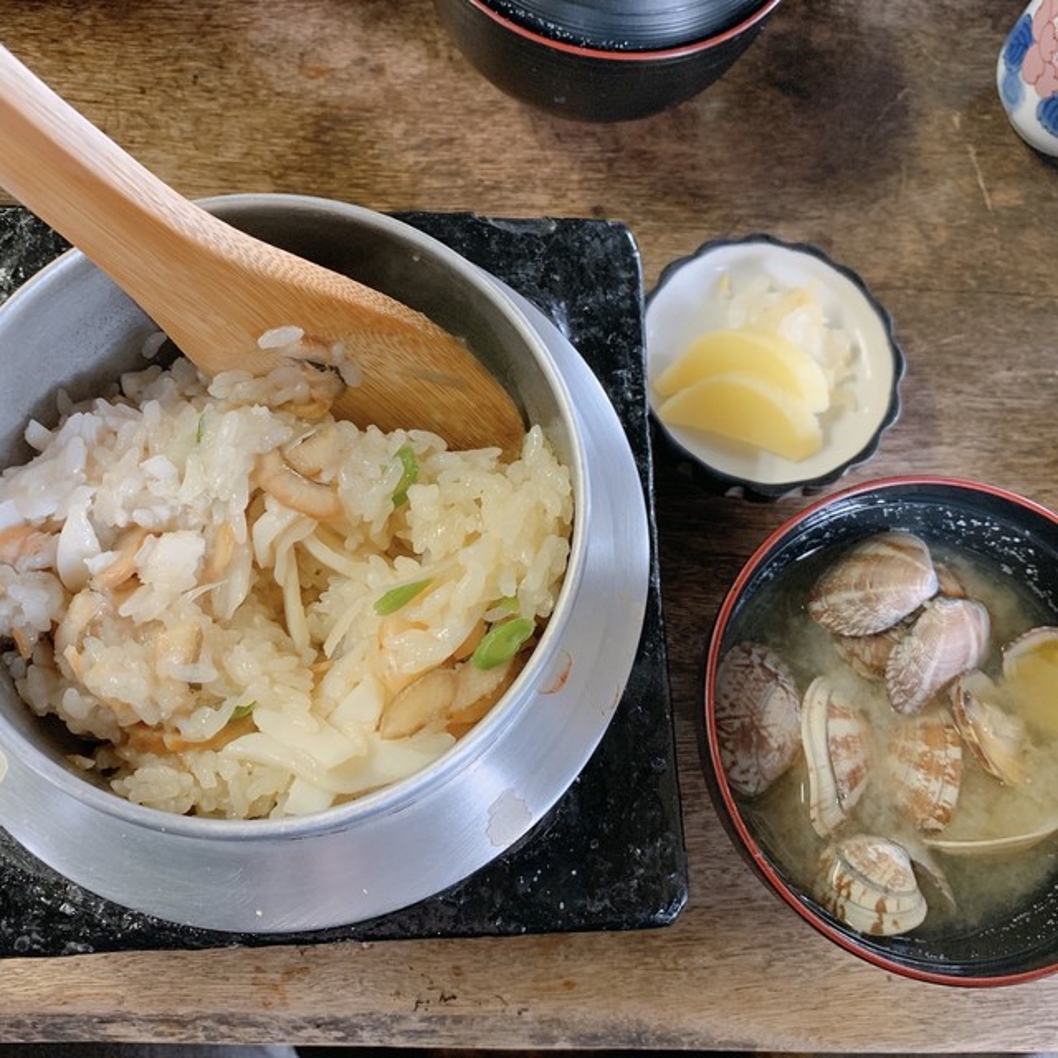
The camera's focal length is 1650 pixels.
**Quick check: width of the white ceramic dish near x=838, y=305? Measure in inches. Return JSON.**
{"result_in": 2.7}

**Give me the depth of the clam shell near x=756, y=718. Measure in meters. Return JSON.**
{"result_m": 0.379}

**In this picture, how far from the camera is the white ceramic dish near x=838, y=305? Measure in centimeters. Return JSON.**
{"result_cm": 43.0}

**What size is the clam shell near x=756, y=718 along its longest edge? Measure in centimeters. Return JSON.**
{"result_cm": 3.5}

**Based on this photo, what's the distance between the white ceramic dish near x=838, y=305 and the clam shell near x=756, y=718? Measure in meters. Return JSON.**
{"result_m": 0.117}

